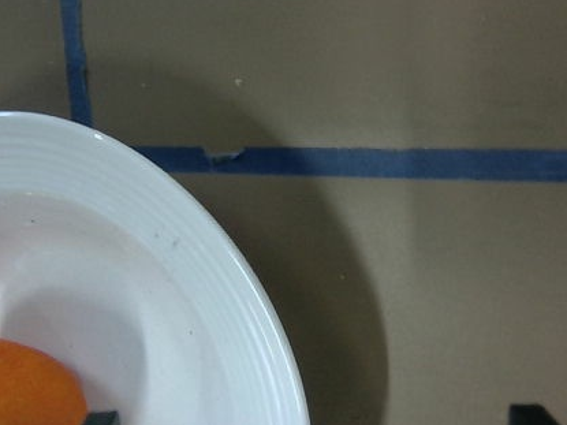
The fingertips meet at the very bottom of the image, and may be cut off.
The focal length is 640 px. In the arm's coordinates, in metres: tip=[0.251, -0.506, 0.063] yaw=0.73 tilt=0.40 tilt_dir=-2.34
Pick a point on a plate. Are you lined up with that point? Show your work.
Plate: pixel (22, 227)
Spot straight below the gripper: (373, 331)
Offset right in the image ≈ -0.139 m
Offset up in the image ≈ 0.033 m
Image right, in the arm's axes = (cos(yaw), sin(yaw)) = (cos(0.73), sin(0.73)) = (0.745, 0.667)
Image up, in the arm's axes = (-sin(yaw), cos(yaw)) = (-0.667, 0.745)
Move = offset right × image right + offset up × image up = -0.139 × (0.745, 0.667) + 0.033 × (-0.667, 0.745) = (-0.126, -0.068) m
New position = tip + move = (0.251, -0.506) + (-0.126, -0.068) = (0.125, -0.574) m
Distance to move = √((-0.126)² + (-0.068)²) = 0.143 m
Lined up (within 0.02 m)? 0.143 ≥ 0.02, so no
